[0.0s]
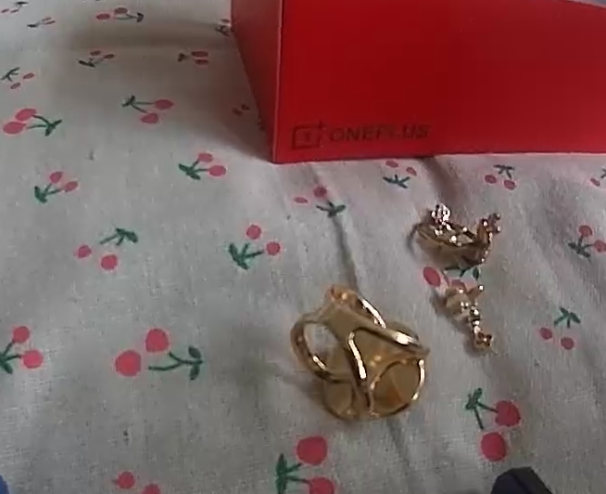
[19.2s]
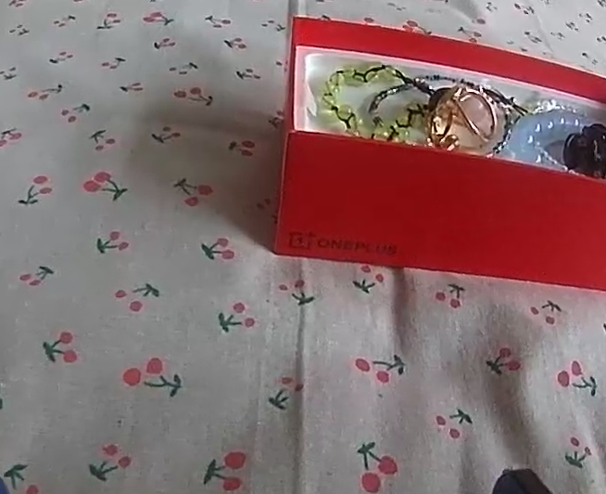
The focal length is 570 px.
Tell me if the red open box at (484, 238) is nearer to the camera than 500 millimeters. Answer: Yes
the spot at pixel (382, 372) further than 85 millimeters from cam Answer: Yes
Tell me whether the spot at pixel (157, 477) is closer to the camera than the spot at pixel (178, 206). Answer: Yes
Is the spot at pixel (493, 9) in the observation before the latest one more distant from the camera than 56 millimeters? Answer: Yes
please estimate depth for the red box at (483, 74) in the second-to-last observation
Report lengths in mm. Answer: 153 millimeters
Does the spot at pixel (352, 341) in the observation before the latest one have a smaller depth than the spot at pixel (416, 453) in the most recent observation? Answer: Yes
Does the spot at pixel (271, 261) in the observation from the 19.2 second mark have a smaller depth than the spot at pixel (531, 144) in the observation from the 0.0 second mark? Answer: No
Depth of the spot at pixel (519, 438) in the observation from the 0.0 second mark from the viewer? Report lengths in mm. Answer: 110 millimeters
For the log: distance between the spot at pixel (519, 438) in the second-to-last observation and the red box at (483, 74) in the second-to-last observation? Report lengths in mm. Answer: 99 millimeters
